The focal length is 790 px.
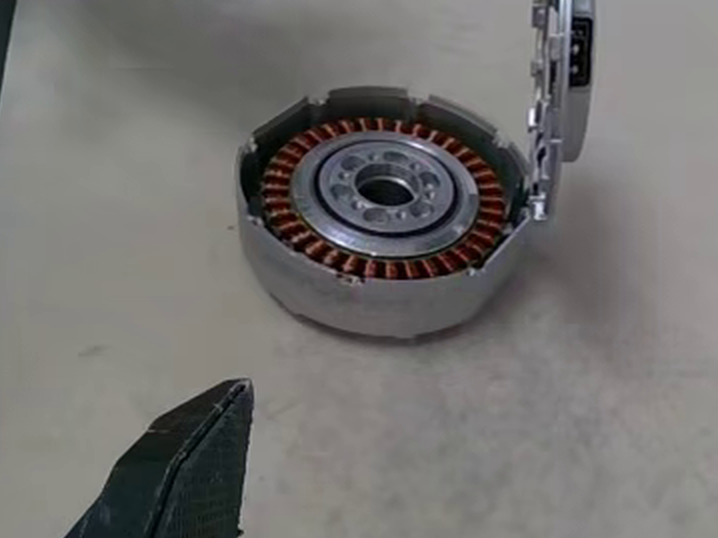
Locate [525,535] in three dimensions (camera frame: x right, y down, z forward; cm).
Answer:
(3.8, 6.1, 17.5)

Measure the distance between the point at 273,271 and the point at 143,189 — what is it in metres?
0.06

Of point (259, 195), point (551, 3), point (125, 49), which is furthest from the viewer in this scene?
point (125, 49)

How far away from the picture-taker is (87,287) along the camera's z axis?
0.22 m

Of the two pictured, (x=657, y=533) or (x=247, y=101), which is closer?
(x=657, y=533)

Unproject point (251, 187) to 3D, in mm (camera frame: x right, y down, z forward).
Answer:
(-31, -24, 231)

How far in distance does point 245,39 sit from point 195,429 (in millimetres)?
246

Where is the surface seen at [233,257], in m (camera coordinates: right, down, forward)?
(-0.036, -0.003, 0.229)

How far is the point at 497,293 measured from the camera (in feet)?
0.75

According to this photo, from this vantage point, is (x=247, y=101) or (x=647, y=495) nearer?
(x=647, y=495)

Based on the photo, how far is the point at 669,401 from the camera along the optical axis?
0.673ft

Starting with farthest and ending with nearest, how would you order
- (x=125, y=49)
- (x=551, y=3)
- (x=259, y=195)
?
(x=125, y=49), (x=259, y=195), (x=551, y=3)

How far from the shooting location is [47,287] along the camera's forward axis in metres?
0.22

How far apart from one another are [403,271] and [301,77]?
0.11 m

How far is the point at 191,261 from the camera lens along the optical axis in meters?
0.23

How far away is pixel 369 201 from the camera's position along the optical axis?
0.22 metres

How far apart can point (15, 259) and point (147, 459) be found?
0.16 meters

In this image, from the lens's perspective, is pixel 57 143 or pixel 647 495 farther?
pixel 57 143

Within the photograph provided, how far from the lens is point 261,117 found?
0.28 m

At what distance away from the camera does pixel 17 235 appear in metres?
0.23

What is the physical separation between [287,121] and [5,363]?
10.2 centimetres

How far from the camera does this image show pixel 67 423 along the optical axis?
18.8 centimetres

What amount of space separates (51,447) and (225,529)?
0.11 metres
